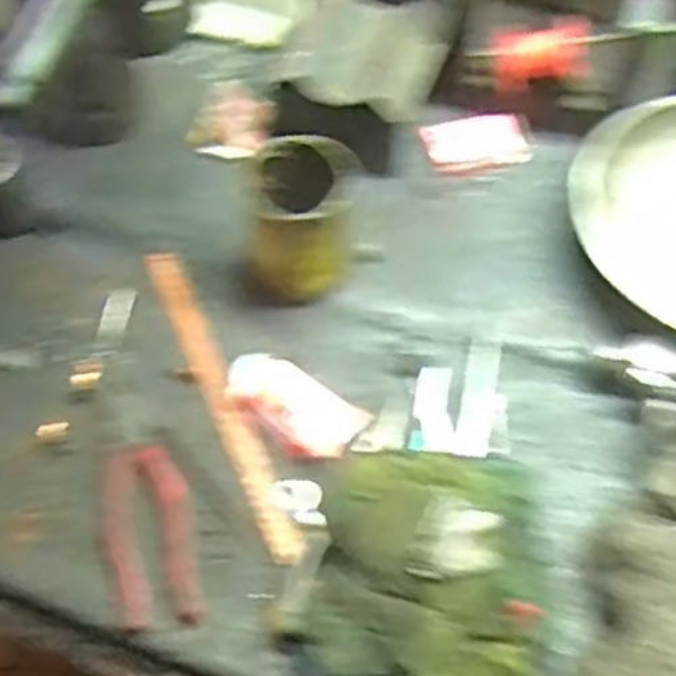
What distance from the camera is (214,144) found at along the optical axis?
30.91 inches

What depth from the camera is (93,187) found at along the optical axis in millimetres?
757

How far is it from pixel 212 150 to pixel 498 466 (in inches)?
14.34

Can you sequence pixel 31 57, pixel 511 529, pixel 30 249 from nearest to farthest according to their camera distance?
pixel 31 57 < pixel 511 529 < pixel 30 249

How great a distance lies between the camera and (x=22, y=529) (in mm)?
623

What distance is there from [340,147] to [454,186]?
0.431 feet

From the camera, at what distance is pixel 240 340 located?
27.61 inches

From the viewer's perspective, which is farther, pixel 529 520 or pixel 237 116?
pixel 237 116

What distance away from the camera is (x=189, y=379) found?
2.229 ft

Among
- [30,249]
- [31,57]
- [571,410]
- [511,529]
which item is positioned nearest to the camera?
[31,57]

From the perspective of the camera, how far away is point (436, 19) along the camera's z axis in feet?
2.53

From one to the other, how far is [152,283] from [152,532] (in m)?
0.20

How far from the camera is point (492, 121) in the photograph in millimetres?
777

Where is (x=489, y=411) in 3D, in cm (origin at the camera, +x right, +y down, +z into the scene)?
(10.9, 5.3, 65.1)

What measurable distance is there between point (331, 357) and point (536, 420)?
0.519 feet

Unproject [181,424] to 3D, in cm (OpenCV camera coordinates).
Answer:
(-11.5, 6.3, 65.8)

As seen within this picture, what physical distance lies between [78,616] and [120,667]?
0.06m

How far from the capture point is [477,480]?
0.61 meters

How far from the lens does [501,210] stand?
0.75m

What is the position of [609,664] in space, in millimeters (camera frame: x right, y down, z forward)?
(160, 192, 533)

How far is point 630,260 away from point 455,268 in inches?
5.26

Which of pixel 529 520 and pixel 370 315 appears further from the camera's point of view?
pixel 370 315

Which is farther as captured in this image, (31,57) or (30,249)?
(30,249)
